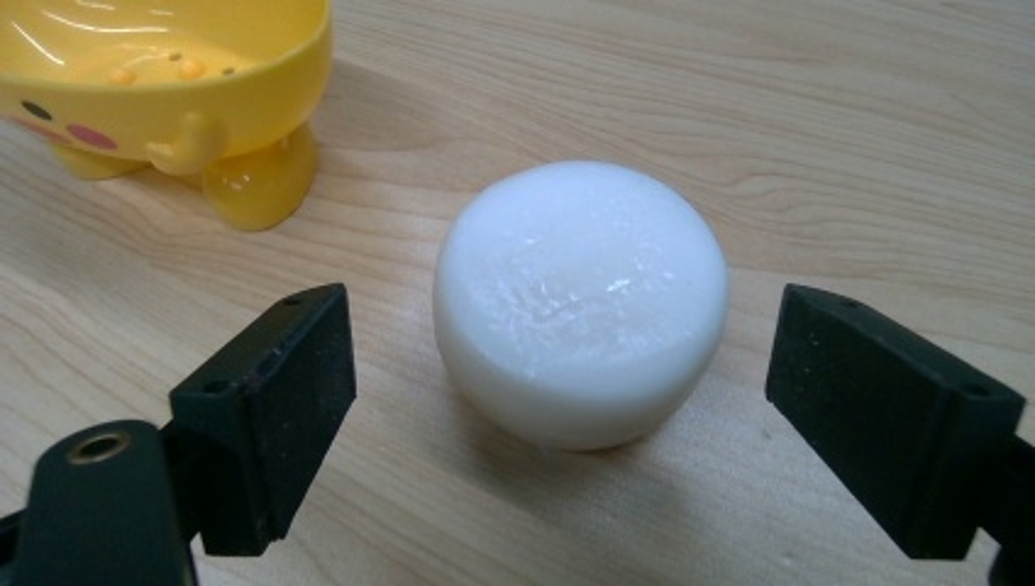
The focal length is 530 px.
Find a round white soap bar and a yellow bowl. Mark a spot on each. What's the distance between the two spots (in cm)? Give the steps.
Round white soap bar: pixel (579, 274), depth ≈ 11.1 cm
Yellow bowl: pixel (98, 91), depth ≈ 11.1 cm
Difference across the image ≈ 10.8 cm
Depth difference = 11.1 - 11.1 = 0.0 cm
Distance = sqrt(difference across the image^2 + depth difference^2) = sqrt(10.8^2 + 0.0^2) = 10.8 cm
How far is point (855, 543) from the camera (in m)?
0.119
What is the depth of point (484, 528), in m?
0.120
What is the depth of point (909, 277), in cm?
15.5
